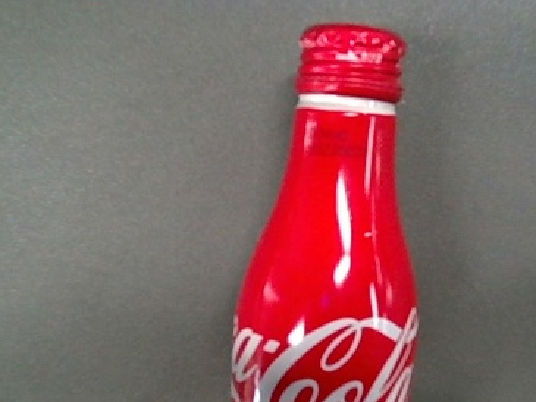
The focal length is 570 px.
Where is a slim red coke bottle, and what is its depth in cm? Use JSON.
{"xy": [328, 314], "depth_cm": 13.1}
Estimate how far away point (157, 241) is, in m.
0.183
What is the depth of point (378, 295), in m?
0.133
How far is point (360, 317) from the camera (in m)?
0.131
